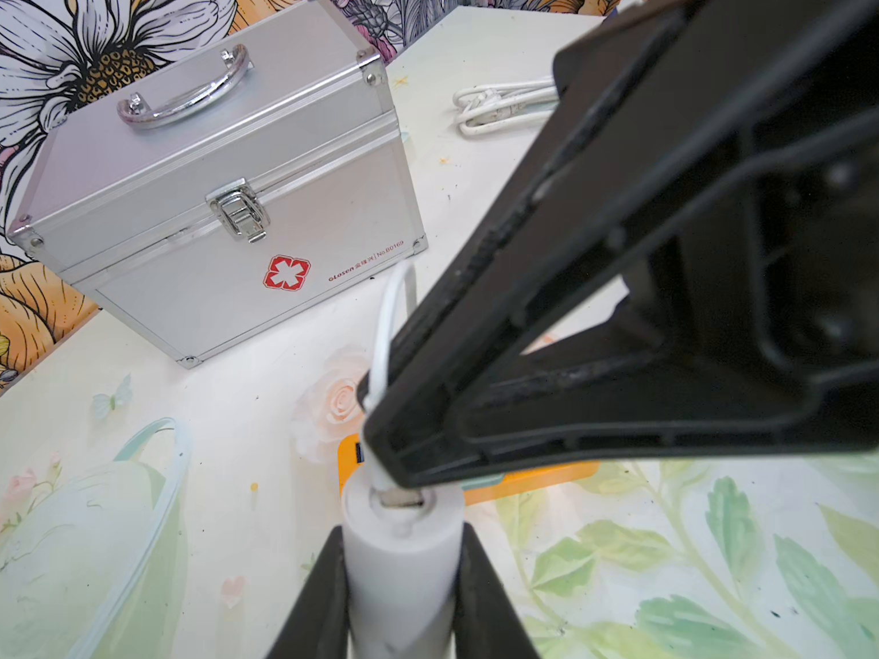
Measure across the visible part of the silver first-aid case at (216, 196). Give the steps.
Actual span ≈ 24.7 cm
Edge pixels: (60, 276), (393, 107)
Apparent span = sqrt((393 - 60)^2 + (276 - 107)^2) = 373 px
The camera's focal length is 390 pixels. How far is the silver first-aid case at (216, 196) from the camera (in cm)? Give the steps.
Depth = focal length * actual span / apparent span = 390 * 24.7 / 373 = 25.8 cm
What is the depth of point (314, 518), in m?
0.27
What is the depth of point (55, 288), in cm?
43.8
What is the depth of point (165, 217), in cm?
25.9
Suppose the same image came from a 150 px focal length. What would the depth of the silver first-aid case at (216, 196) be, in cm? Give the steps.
Depth = focal length * actual span / apparent span = 150 * 24.7 / 373 = 9.9 cm
